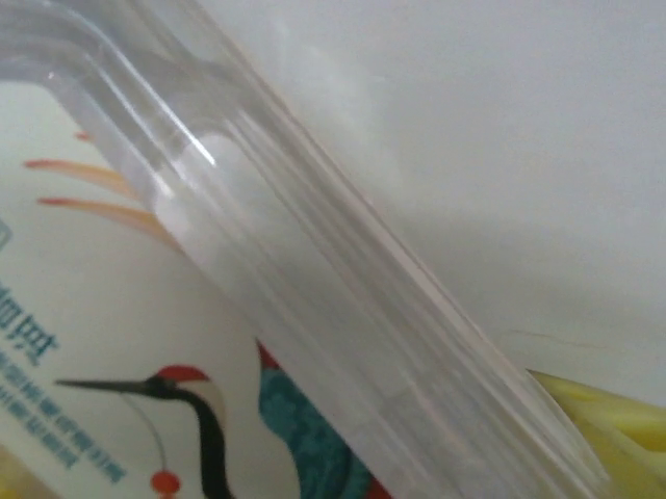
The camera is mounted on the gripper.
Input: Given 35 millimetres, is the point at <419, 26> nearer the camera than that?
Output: No.
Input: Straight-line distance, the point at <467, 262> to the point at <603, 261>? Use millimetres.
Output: It's about 27 millimetres.
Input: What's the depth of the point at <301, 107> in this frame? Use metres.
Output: The camera is 0.085 metres from the point at <301, 107>.
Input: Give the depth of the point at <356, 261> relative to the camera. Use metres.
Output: I'd estimate 0.090 metres.
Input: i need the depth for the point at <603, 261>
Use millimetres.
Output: About 84 millimetres from the camera.
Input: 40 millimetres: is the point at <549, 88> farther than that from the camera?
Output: Yes.
